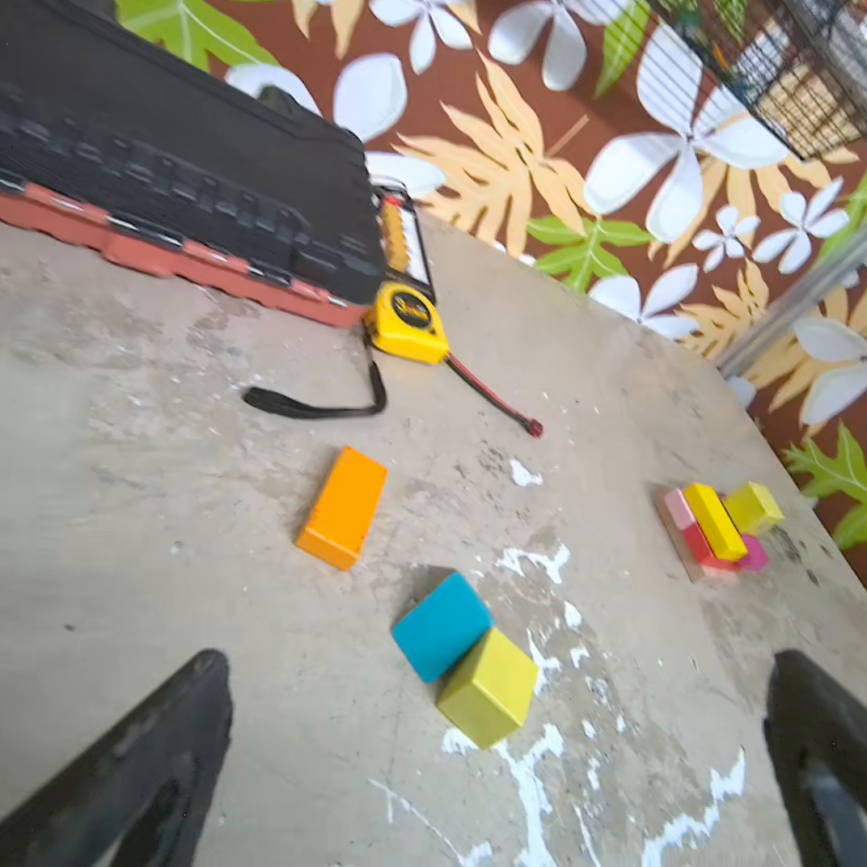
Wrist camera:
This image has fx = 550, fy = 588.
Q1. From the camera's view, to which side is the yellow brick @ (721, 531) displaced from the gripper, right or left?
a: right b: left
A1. a: right

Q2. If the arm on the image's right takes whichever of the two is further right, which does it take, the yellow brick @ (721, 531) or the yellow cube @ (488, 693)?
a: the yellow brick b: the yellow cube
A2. a: the yellow brick

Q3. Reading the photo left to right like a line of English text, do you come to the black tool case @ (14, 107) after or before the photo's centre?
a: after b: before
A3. b: before

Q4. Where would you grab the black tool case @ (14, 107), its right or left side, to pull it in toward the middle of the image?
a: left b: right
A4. b: right

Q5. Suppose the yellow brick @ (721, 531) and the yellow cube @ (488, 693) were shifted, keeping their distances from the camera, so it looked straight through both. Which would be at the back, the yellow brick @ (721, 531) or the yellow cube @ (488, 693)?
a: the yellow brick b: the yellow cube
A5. a: the yellow brick

